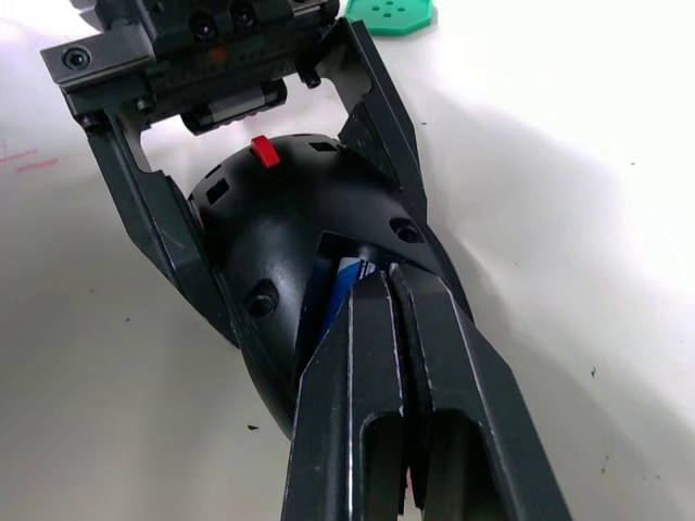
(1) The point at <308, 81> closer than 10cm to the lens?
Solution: no
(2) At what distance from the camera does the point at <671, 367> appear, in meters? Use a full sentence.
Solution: The depth of the point at <671, 367> is 0.120m.
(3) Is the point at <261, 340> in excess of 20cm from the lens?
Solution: no
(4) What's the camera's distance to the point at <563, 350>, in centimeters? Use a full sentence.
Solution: The point at <563, 350> appears at a camera distance of 12.6cm.
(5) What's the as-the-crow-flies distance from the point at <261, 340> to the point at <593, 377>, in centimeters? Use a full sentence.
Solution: The Euclidean distance from the point at <261, 340> to the point at <593, 377> measures 9.4cm.
